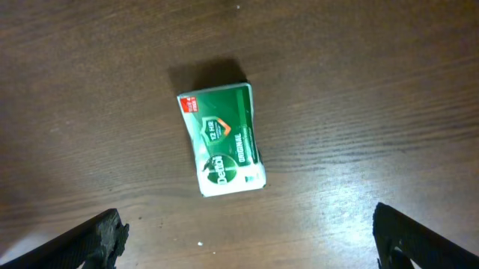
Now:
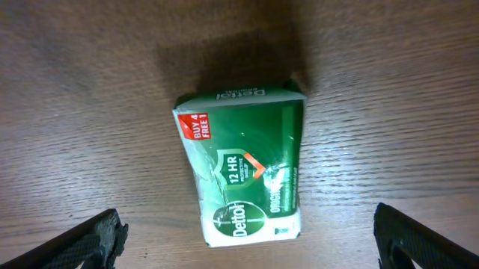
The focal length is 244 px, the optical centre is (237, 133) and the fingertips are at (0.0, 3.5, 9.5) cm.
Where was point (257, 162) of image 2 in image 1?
[226, 124]
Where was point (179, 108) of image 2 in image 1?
[180, 95]
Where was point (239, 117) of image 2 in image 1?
[213, 97]
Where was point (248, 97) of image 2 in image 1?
[218, 87]
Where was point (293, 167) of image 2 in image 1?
[247, 127]
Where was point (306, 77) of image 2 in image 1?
[256, 78]
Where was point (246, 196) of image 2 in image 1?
[222, 149]
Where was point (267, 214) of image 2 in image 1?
[237, 163]
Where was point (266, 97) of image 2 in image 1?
[227, 86]
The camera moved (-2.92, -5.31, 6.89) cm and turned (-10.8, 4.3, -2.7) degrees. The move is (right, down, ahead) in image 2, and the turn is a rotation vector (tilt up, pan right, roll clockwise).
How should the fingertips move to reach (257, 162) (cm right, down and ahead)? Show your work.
Match in image 1: (226, 124)
Lens distortion: small
With the camera's turn undone = (226, 124) rotated by (10.8, -4.3, 2.7) degrees = (209, 76)
Parallax in y = 76 - 162 = -86 px
Pixels from centre = 76 - 133 = -57 px
Depth = (focal length × move down - pixels from centre × move ahead) / parallax = (244 × (-5.31) - (-57) × 6.89) / (-86) = (-1295.64 - (-392.73)) / (-86) = -902.91 / (-86) = 10.5 cm
Right of the camera = (x - centre x) × depth / focal length = (257 - 237) × 10.5 / 244 = 0.9 cm
Down from the camera = (y - centre y) × depth / focal length = (162 - 133) × 10.5 / 244 = 1.2 cm
Offset = (right, down, depth) - fingertips = (0.9, 1.2, 10.5) - (0.0, 3.5, 9.5) = (0.9, -2.3, 1.0) cm
Between the fingers? no
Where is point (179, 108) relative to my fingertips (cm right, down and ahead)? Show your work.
Match in image 1: (180, 95)
Lens distortion: small
With the camera's turn undone = (180, 95) rotated by (10.8, -4.3, 2.7) degrees = (160, 41)
Parallax in y = 41 - 108 = -67 px
Pixels from centre = 41 - 133 = -92 px
Depth = (focal length × move down - pixels from centre × move ahead) / parallax = (244 × (-5.31) - (-92) × 6.89) / (-67) = (-1295.64 - (-633.88)) / (-67) = -661.76 / (-67) = 9.9 cm
Right of the camera = (x - centre x) × depth / focal length = (179 - 237) × 9.9 / 244 = -2.4 cm
Down from the camera = (y - centre y) × depth / focal length = (108 - 133) × 9.9 / 244 = -1.0 cm
Offset = (right, down, depth) - fingertips = (-2.4, -1.0, 9.9) - (0.0, 3.5, 9.5) = (-2.4, -4.5, 0.4) cm
Between the fingers? no
